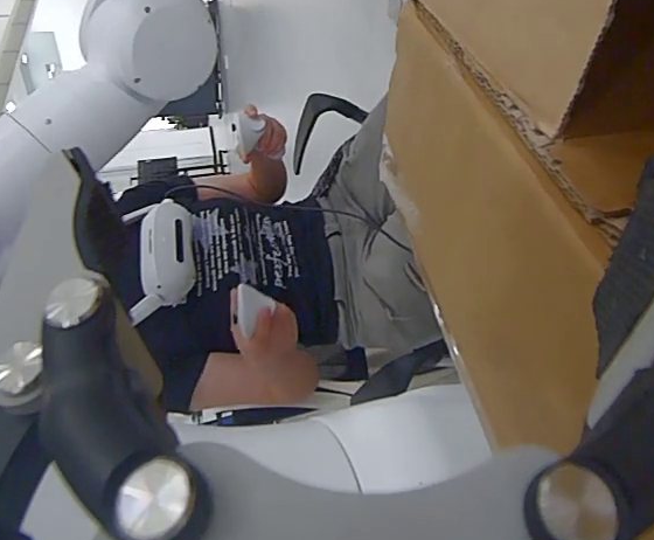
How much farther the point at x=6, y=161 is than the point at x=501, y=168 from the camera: 10.8 inches.
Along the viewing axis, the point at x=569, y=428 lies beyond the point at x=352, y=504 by 4.8 inches.
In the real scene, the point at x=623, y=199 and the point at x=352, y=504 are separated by 5.4 inches, point to point.
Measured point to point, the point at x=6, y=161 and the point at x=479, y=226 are 16.3 inches apart.
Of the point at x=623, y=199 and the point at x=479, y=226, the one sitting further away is the point at x=479, y=226.
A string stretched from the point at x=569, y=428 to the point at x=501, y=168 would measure 3.5 inches.
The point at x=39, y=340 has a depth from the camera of 3.5 inches.
